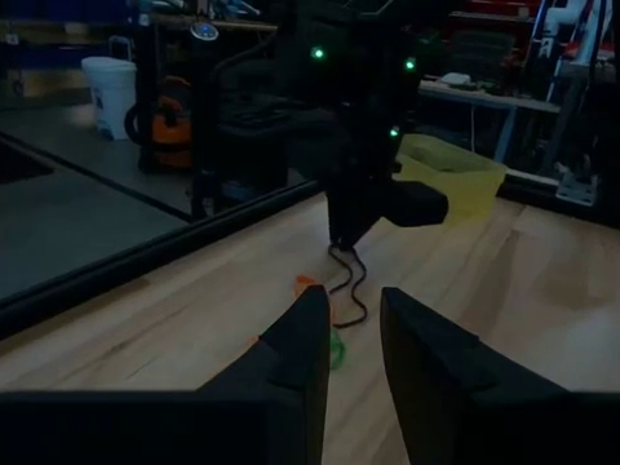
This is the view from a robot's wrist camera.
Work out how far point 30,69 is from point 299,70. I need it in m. 4.52 m.
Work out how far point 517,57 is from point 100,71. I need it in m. 2.99 m.
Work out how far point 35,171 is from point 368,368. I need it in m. 3.14 m.
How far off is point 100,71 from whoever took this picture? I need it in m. 3.29 m.
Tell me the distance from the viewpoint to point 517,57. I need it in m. 2.43 m.
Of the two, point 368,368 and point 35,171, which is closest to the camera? Point 368,368.
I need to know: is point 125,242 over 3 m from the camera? No.
